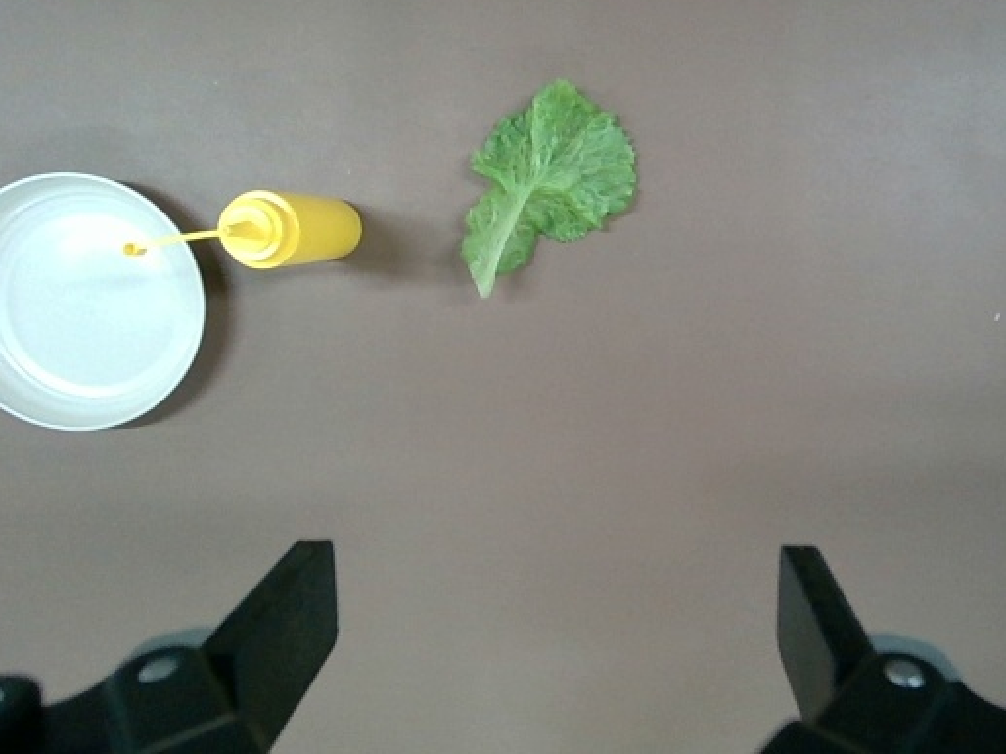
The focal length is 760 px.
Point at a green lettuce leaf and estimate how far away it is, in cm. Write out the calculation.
Location: (558, 161)
Endpoints: (466, 221), (622, 127)
Size in pixels = √((622 − 466)² + (221 − 127)²) = 182 px
Actual size ≈ 14.2 cm
Depth = focal length × actual size ÷ size in pixels = 760 × 14.2 ÷ 182 = 59.3 cm
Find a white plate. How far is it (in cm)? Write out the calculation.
Location: (92, 331)
Endpoints: (93, 177), (93, 429)
Size in pixels = 429 − 177 = 252 px
Actual size ≈ 19.5 cm
Depth = focal length × actual size ÷ size in pixels = 760 × 19.5 ÷ 252 = 58.8 cm
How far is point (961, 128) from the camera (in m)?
0.61
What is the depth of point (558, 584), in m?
0.62
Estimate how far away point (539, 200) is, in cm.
58.7
